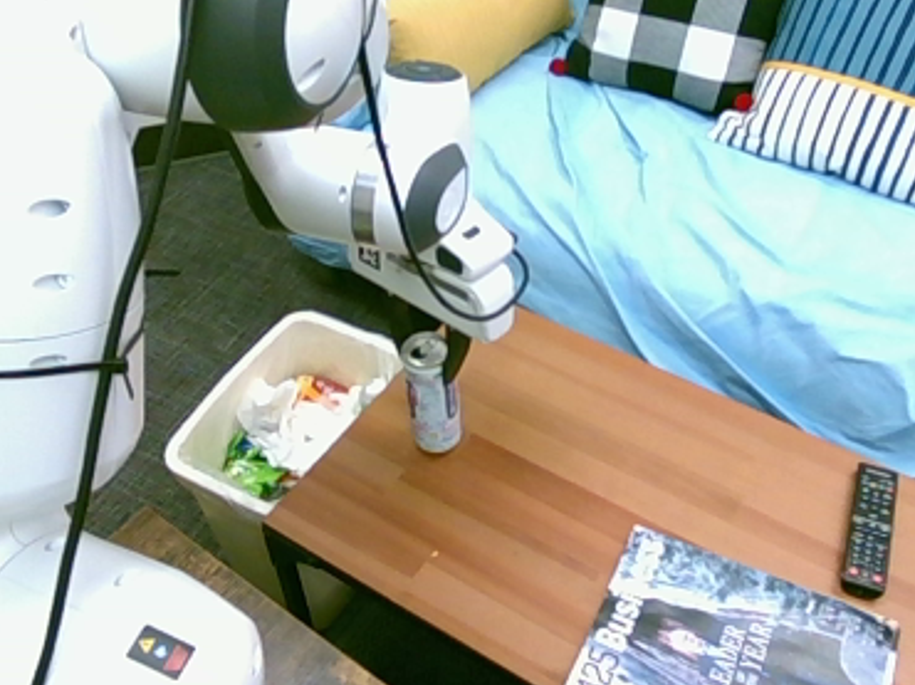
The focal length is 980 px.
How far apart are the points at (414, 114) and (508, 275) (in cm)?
19.1
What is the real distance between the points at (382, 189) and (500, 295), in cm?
19.0
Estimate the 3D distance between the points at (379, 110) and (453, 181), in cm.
10.6
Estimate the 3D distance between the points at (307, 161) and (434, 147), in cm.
10.4
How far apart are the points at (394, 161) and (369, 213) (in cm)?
4.6
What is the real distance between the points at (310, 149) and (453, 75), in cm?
14.0
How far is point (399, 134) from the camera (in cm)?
80.4
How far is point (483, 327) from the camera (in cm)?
94.0
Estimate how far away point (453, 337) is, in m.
0.997
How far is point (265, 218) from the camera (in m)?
0.832
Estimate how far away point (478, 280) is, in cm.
91.0
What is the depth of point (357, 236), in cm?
81.7
